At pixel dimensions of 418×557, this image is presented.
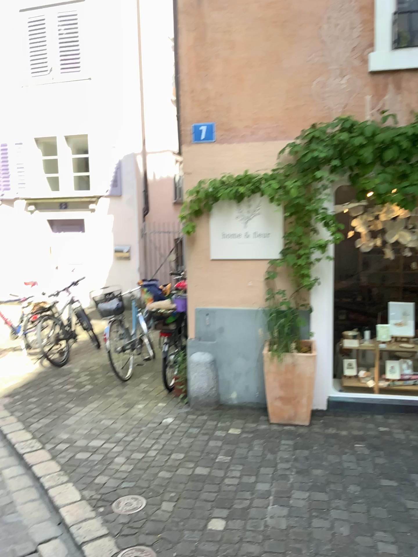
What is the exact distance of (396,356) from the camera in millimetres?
4348

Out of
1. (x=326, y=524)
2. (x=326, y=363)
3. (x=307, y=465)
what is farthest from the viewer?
(x=326, y=363)

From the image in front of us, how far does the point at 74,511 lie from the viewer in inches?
103

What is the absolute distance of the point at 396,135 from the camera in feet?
11.9

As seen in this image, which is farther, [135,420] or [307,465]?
[135,420]

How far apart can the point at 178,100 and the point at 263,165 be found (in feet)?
3.08

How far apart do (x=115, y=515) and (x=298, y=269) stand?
234 centimetres

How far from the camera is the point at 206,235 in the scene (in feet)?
13.6

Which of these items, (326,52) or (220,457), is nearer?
(220,457)

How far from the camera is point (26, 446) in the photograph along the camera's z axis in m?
3.49

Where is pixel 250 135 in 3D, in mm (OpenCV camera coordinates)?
(344, -1208, 3961)

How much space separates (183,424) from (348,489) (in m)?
1.52

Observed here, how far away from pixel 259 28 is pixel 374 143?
134 cm

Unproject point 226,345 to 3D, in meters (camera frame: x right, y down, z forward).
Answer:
(0.15, 0.63, 4.25)

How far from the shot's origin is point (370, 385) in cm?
442

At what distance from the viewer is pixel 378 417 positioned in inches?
154

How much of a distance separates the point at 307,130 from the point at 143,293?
215cm

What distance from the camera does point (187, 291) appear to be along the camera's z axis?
4316 millimetres

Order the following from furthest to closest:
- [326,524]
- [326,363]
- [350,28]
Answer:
[326,363], [350,28], [326,524]

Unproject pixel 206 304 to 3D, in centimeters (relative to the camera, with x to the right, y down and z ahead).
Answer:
(-3, 25, 425)

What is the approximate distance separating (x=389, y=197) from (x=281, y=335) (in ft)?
4.64

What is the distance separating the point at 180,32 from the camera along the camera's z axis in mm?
3951

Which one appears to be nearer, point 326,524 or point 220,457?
point 326,524
